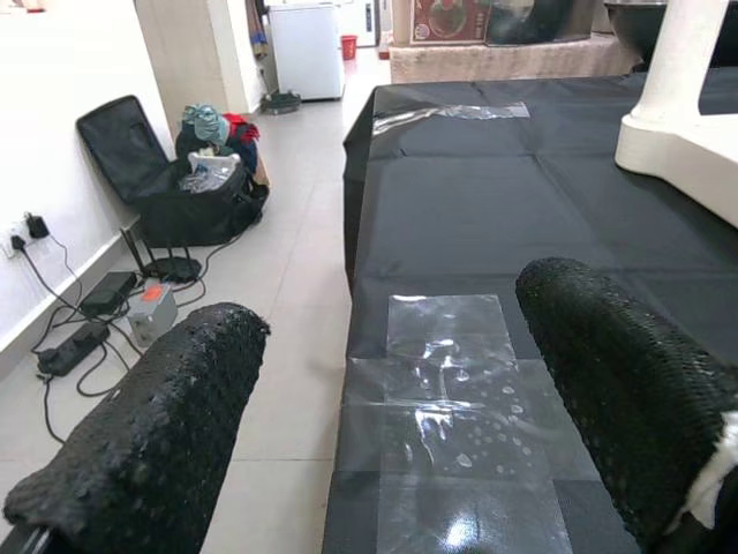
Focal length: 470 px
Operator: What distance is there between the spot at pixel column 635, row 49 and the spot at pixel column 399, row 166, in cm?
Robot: 78.1 cm
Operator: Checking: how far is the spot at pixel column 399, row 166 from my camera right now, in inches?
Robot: 17.4 in
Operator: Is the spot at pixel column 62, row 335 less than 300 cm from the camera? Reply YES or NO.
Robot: YES
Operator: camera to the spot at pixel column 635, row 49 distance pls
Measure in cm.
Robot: 93.4 cm
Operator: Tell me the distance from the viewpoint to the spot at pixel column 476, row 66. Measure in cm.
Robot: 119.5 cm
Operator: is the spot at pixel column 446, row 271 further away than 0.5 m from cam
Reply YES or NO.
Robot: NO
